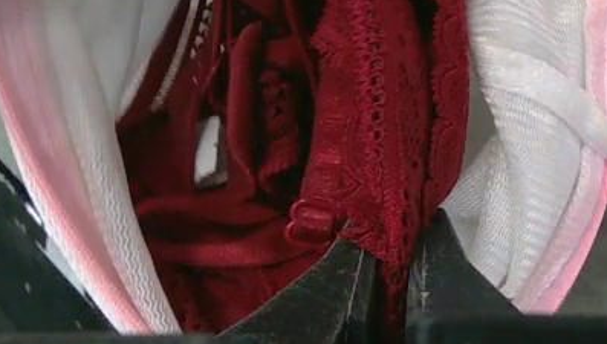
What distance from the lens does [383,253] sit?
4.25 inches

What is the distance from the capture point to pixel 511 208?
143 mm

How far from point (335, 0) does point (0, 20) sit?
6.9 cm

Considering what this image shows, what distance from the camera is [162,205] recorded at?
164 mm

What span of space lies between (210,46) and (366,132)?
0.191 feet

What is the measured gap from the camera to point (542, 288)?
0.14 m

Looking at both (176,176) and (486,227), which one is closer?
(486,227)

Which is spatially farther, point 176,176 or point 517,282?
point 176,176

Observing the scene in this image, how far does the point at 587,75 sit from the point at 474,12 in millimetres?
36

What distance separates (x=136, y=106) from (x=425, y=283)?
99 millimetres

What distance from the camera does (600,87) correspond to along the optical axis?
15.6 centimetres

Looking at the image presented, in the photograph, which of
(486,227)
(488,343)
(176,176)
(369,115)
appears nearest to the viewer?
(488,343)

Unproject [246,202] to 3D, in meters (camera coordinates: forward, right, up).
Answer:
(0.157, -0.012, -0.007)

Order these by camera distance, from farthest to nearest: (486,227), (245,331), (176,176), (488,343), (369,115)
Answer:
(176,176) → (486,227) → (369,115) → (245,331) → (488,343)

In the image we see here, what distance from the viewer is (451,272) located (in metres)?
0.10

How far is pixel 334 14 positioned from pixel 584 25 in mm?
69

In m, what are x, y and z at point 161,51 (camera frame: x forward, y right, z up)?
(0.168, -0.033, 0.029)

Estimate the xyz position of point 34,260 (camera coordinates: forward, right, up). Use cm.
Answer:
(31.0, -11.1, -3.7)

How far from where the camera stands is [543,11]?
0.15 meters

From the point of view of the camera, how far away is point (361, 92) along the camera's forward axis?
0.12m

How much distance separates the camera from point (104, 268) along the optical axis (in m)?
0.15

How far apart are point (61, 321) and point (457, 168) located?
22.3 centimetres

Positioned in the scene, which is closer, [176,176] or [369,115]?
[369,115]
